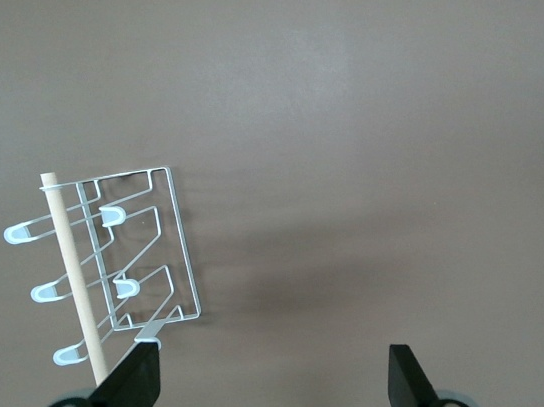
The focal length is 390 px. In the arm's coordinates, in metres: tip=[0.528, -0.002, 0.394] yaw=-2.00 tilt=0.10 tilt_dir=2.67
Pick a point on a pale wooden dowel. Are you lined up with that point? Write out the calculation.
Pale wooden dowel: pixel (49, 179)
Spot straight below the gripper: (294, 196)
Gap right in the image ≈ -0.235 m
Gap up in the image ≈ 0.051 m
Image right, in the arm's axes = (cos(yaw), sin(yaw)) = (cos(-2.00), sin(-2.00)) = (-0.416, -0.909)
Image up, in the arm's axes = (-sin(yaw), cos(yaw)) = (0.909, -0.416)
Move = gap right × image right + gap up × image up = -0.235 × (-0.416, -0.909) + 0.051 × (0.909, -0.416) = (0.144, 0.192) m
New position = tip + move = (0.528, -0.002) + (0.144, 0.192) = (0.672, 0.190) m
Distance to move = √(0.144² + 0.192²) = 0.240 m
Lined up (within 0.02 m)? 0.240 ≥ 0.02, so no
